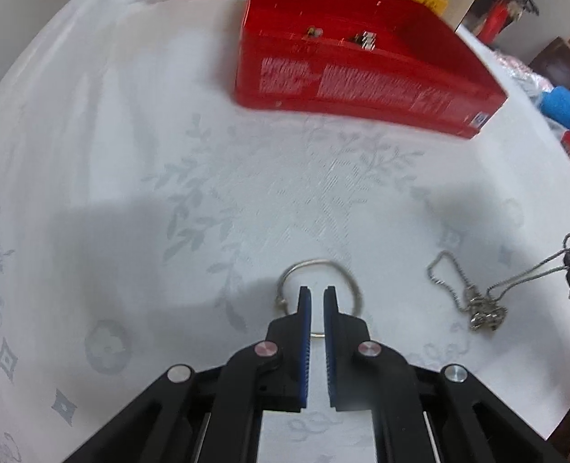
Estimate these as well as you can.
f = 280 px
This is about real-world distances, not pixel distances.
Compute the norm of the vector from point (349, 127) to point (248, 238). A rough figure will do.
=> 12 cm.
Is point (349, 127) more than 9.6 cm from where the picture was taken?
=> Yes.
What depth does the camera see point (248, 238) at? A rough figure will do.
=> 16 cm.
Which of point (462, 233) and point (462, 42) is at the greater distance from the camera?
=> Point (462, 42).
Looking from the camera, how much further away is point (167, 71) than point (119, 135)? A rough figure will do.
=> 3 cm.
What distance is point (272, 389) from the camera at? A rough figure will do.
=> 7 cm.
